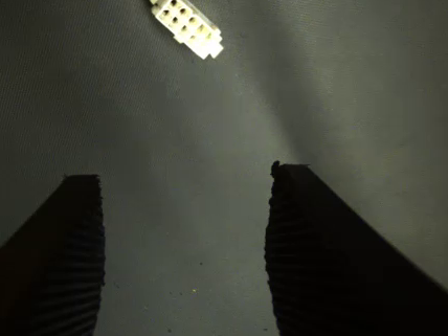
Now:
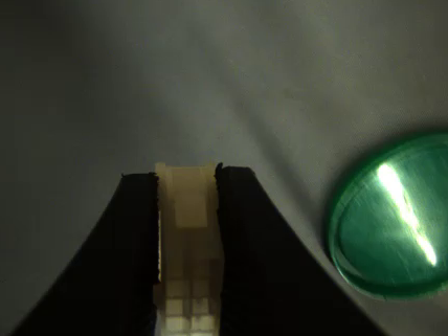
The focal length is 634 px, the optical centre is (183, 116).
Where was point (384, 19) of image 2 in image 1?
out of view
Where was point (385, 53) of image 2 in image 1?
out of view
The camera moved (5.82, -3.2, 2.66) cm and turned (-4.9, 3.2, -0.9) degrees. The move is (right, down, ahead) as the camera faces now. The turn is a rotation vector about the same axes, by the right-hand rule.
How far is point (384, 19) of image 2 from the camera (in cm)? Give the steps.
Same point in image 1: out of view, so can't triangulate
Depth by eye ≈ 22.9 cm
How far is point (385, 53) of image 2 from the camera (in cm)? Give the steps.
Same point in image 1: out of view, so can't triangulate
Depth by eye ≈ 23.4 cm
